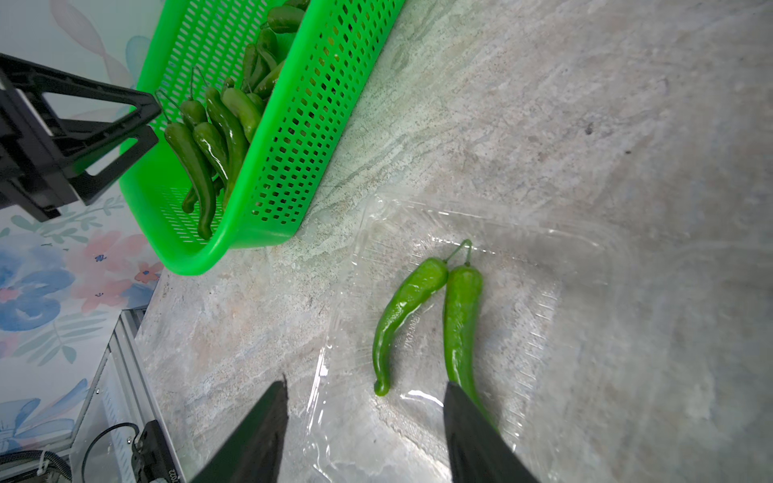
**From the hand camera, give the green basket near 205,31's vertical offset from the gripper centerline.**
15.2 centimetres up

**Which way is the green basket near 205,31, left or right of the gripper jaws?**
Left

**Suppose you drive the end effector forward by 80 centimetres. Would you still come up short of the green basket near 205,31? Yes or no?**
No

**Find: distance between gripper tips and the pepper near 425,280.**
9.8 centimetres

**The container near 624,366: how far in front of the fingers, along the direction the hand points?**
3.9 centimetres

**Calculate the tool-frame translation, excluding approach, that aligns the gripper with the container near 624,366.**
13.4 centimetres right, then 3.2 centimetres down

